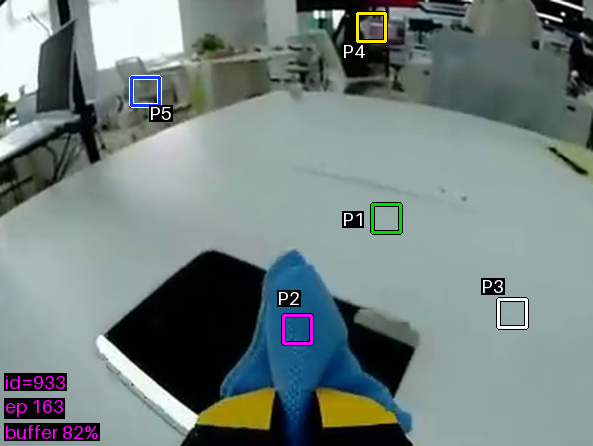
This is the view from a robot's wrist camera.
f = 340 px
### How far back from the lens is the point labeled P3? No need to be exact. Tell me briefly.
Depth: 255 millimeters.

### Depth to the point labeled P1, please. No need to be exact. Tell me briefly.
Depth: 399 millimeters.

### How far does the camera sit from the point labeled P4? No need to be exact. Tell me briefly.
I'd estimate 2622 millimeters.

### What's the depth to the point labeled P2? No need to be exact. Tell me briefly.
I'd estimate 121 millimeters.

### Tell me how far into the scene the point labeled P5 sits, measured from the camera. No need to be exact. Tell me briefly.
Approximately 3620 millimeters.

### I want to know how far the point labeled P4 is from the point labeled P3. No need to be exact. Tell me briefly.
Straight line: 3051 millimeters.

